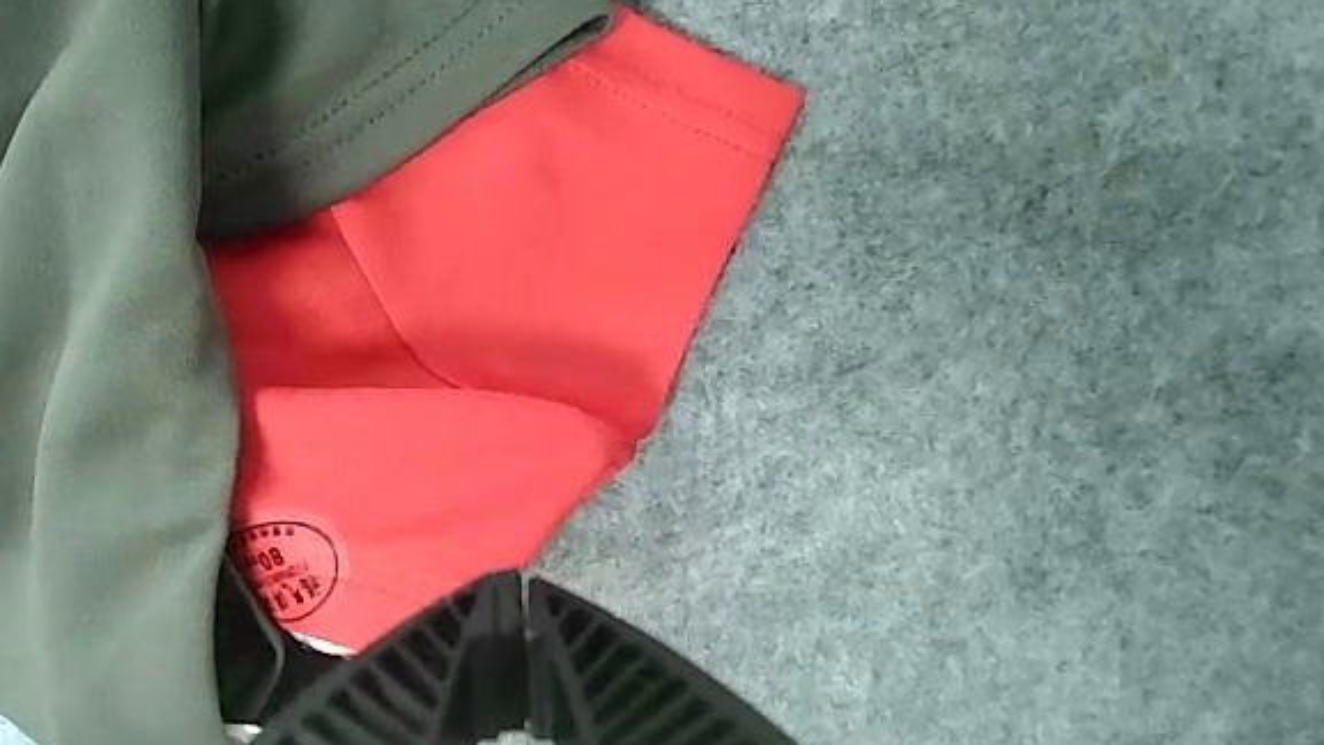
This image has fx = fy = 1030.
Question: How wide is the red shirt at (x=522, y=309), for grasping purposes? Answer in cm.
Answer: about 8.2 cm

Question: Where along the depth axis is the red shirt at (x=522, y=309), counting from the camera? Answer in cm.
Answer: about 23.8 cm

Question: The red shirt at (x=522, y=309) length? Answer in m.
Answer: about 0.135 m

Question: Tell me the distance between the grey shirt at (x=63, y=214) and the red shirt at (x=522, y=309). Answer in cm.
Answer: about 9.5 cm

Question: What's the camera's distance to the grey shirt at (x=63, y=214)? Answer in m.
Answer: about 0.201 m

